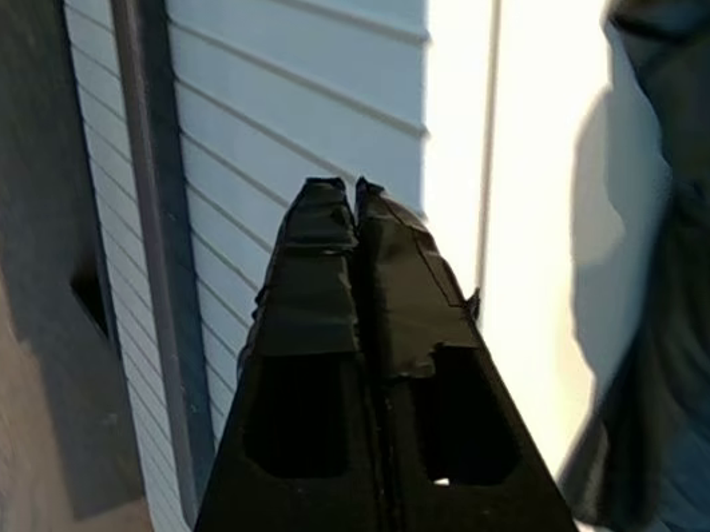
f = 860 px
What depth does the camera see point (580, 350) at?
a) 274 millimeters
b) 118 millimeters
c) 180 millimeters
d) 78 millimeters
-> a
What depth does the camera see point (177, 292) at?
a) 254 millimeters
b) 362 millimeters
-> b
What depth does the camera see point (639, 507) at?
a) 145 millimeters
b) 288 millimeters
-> b
